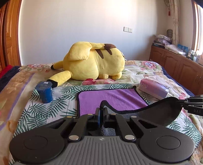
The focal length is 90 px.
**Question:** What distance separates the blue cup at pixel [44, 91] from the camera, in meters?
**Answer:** ~0.290 meters

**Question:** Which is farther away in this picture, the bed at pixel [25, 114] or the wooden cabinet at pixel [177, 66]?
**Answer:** the wooden cabinet

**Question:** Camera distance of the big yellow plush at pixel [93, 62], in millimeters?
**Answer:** ~518 millimeters

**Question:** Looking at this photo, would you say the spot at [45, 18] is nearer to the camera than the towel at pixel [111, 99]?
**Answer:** nope

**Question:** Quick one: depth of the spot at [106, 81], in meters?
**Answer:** ~0.555 meters

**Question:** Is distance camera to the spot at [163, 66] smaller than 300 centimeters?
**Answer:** yep

